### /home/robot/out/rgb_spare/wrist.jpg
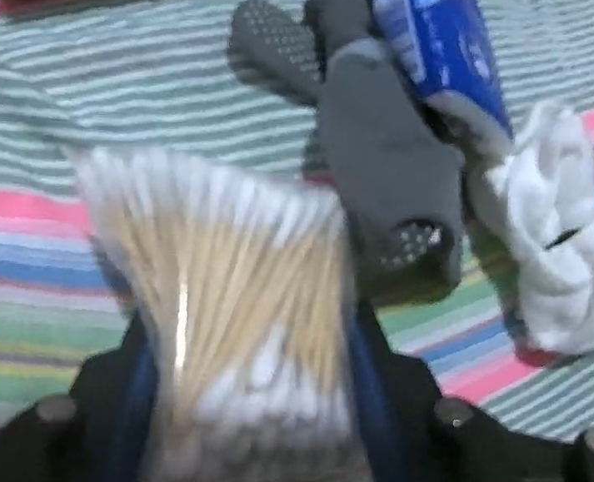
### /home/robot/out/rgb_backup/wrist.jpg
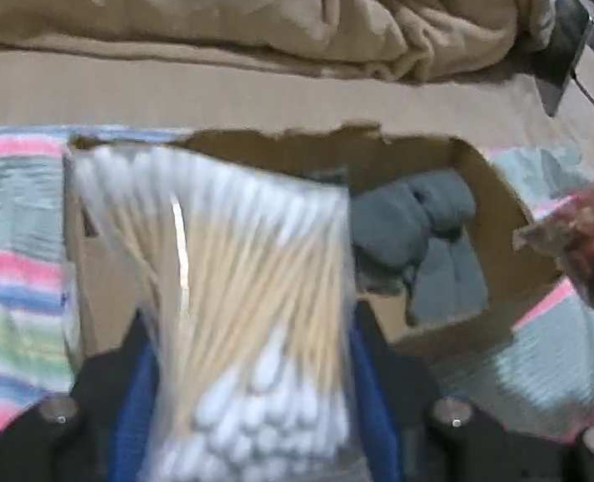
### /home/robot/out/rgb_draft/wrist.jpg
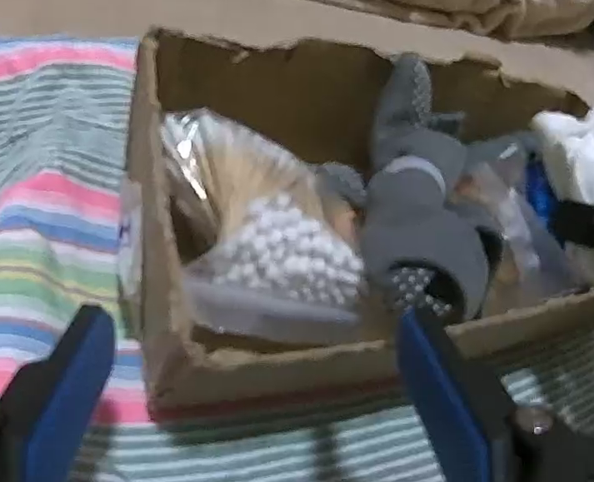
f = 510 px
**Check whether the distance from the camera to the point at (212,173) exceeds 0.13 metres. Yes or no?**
Yes.

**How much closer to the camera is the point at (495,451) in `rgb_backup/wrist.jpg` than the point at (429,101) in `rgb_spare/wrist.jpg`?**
0.055 metres.

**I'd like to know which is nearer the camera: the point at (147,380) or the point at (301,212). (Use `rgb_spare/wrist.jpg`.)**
The point at (147,380).

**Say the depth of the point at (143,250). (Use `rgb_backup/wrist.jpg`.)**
0.096 metres.

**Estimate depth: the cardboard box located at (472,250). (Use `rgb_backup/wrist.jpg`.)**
0.333 metres.

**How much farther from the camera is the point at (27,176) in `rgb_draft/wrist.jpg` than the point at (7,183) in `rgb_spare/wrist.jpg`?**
0.067 metres.

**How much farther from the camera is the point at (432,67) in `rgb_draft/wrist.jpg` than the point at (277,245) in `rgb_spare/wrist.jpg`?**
0.114 metres.

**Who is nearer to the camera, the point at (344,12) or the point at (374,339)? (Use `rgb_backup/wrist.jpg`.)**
The point at (374,339).

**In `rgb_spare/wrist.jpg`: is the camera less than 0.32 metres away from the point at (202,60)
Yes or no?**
Yes.

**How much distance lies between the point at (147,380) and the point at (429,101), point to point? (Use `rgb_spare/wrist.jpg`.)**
0.096 metres.

